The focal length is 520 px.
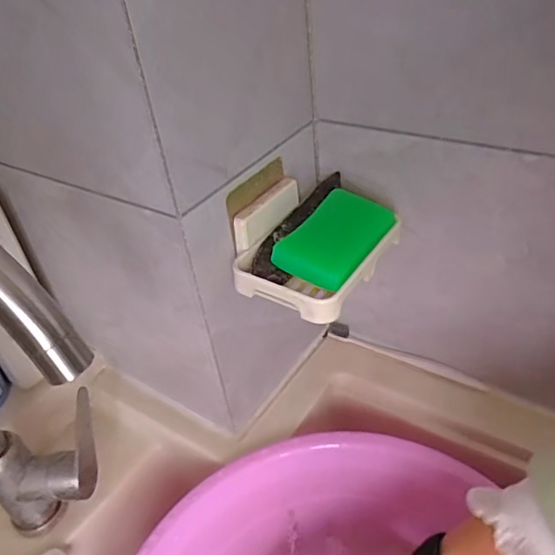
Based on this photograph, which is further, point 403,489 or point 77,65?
point 403,489

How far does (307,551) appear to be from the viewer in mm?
495

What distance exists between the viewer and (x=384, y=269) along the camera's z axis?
50.8cm

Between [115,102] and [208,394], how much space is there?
0.888 ft

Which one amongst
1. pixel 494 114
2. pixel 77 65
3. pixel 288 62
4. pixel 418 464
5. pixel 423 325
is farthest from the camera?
pixel 423 325

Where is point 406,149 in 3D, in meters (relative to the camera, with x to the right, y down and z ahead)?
(0.104, -0.103, 0.425)

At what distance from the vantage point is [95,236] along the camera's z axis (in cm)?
43.1

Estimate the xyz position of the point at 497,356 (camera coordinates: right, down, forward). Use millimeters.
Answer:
(202, 72, 481)

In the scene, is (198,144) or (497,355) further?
(497,355)

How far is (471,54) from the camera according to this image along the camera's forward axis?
0.336 meters

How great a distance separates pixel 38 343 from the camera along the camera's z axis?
231mm

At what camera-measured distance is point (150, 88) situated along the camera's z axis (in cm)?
30.0

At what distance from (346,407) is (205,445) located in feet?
0.500

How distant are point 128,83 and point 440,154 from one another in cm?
23.9

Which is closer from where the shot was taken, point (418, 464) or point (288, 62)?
point (288, 62)

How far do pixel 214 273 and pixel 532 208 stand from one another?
0.244 meters

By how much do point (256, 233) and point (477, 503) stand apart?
24.0 centimetres

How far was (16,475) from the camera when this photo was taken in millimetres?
438

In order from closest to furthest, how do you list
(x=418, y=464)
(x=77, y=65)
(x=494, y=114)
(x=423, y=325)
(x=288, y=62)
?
(x=77, y=65) → (x=494, y=114) → (x=288, y=62) → (x=418, y=464) → (x=423, y=325)

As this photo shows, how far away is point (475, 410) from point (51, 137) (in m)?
0.435

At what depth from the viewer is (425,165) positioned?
16.66 inches

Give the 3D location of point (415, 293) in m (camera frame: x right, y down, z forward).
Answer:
(0.132, 0.015, 0.500)

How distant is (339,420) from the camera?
21.94 inches
